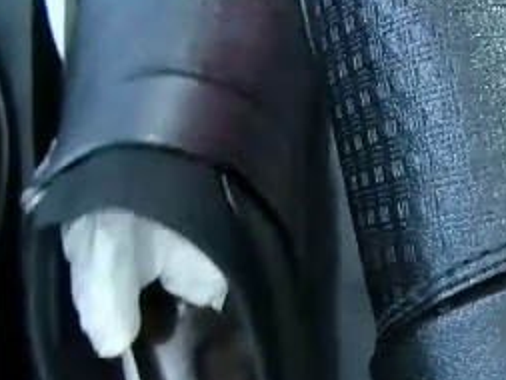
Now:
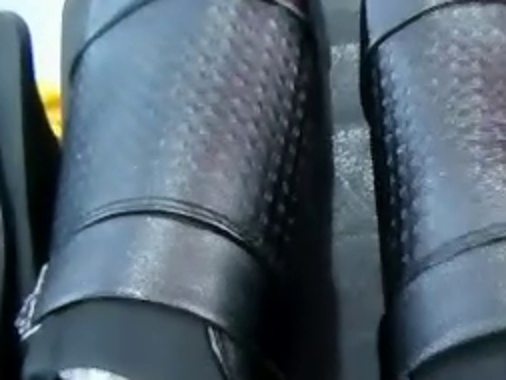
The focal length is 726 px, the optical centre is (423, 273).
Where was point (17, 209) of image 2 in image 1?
[22, 121]
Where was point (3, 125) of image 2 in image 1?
[10, 41]
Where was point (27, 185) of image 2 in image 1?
[33, 99]
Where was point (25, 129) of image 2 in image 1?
[33, 46]
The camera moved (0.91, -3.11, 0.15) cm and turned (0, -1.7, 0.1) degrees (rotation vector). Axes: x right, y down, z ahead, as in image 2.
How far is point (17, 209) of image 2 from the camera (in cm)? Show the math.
Match in image 1: (22, 121)
Lens distortion: too large to triangulate
Estimated depth: about 23.2 cm
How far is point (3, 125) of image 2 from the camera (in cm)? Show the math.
Match in image 1: (10, 41)
Lens distortion: too large to triangulate
Estimated depth: about 23.6 cm
